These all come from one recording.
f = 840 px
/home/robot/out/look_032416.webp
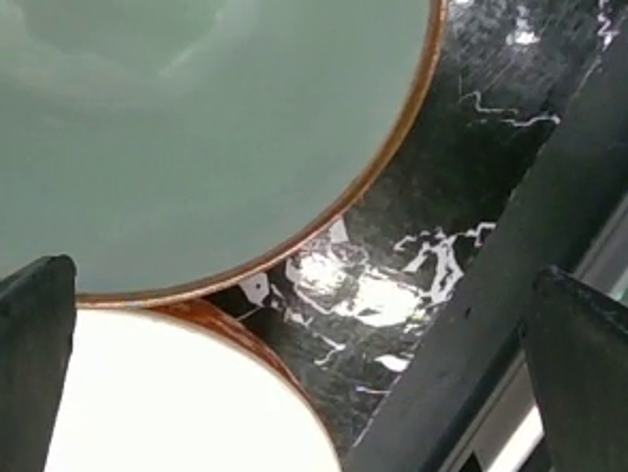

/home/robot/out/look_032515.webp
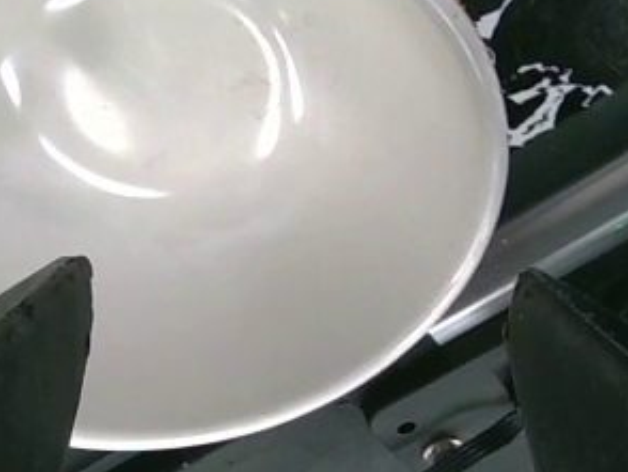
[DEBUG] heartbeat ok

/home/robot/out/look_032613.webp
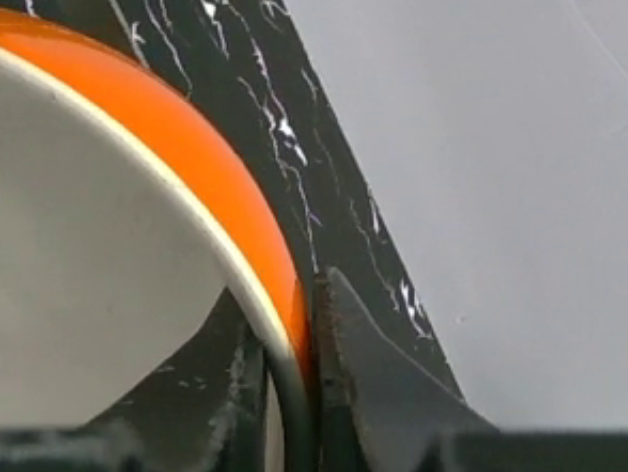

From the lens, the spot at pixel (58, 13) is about 12.4 inches away.
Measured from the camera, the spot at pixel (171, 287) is 5.6 inches away.
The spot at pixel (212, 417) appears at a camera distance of 3.3 inches.
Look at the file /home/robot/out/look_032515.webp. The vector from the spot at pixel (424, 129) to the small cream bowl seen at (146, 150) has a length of 2.4 inches.
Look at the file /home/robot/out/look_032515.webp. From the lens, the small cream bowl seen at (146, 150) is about 7.0 inches away.
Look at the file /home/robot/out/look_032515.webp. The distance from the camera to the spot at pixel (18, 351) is 4.5 inches.
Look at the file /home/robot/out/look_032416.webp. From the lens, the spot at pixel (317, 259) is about 9.1 inches away.
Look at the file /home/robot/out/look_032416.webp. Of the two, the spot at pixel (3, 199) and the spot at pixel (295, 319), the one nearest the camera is the spot at pixel (3, 199).
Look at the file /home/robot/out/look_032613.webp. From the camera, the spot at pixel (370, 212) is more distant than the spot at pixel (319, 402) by 14.0 inches.
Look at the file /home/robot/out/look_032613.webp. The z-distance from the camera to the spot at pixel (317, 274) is 16.2 inches.
